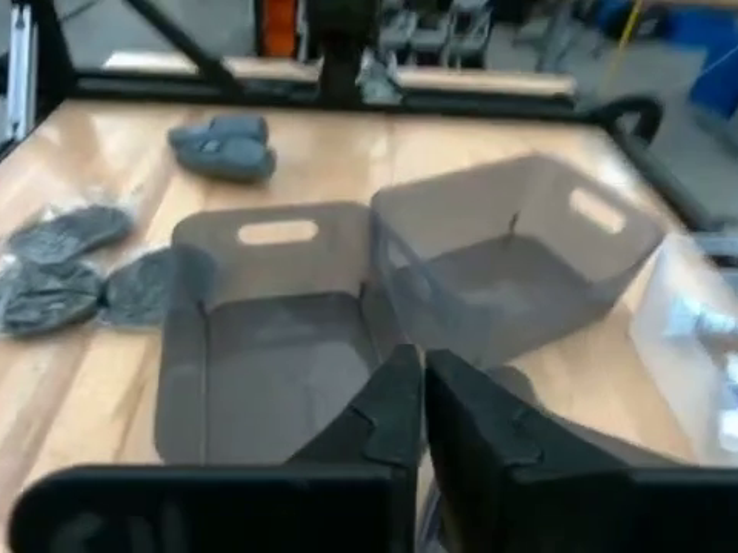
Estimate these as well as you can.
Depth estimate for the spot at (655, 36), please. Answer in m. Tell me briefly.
3.35 m, roughly.
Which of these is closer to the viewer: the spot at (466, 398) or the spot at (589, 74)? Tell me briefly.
Going with the spot at (466, 398).
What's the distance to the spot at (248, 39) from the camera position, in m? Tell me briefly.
Somewhere near 2.61 m.
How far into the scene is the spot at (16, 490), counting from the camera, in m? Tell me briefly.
Maybe 0.27 m.
